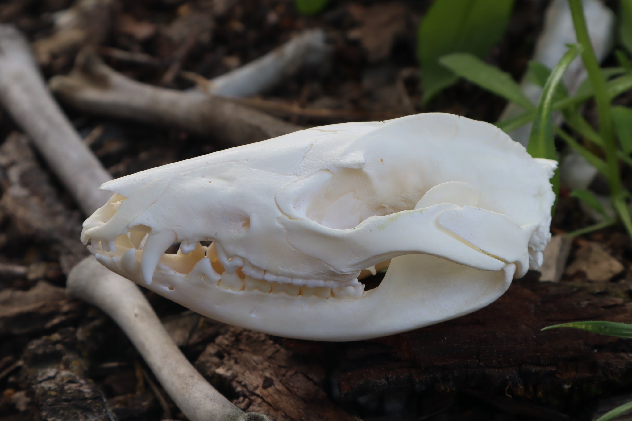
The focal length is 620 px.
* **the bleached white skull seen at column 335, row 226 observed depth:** 155 mm
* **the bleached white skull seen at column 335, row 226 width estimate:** 51 mm
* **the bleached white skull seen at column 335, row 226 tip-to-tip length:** 112 mm
